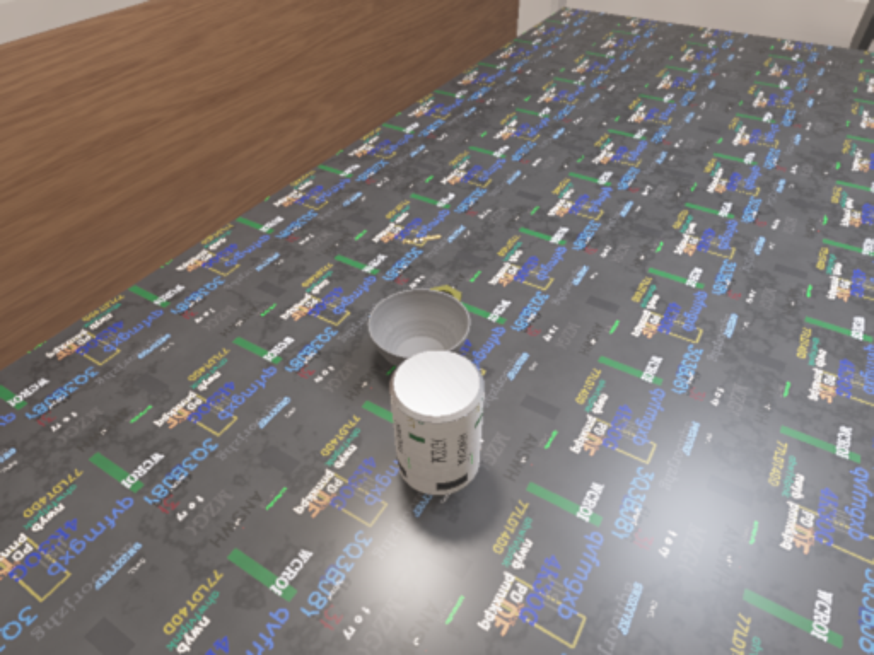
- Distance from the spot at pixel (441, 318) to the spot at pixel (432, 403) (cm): 20.7
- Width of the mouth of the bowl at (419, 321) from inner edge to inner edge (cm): 10.0
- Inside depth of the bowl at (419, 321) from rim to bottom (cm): 4.7
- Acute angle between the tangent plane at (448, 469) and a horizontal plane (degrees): 90
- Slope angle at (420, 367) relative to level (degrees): 1
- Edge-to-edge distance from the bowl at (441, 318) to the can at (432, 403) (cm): 4.4
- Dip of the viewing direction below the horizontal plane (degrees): 43
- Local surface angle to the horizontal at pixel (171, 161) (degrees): 90
